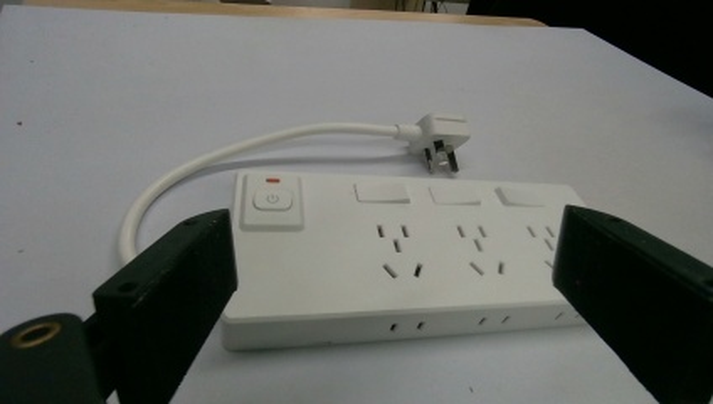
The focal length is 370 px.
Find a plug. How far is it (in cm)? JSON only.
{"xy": [439, 133], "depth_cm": 24.4}
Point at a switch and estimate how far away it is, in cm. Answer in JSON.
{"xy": [375, 192], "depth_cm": 19.7}
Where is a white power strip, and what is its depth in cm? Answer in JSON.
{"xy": [379, 258], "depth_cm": 16.9}
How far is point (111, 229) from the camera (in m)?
0.18
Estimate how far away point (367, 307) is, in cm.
15.1
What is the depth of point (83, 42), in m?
0.30
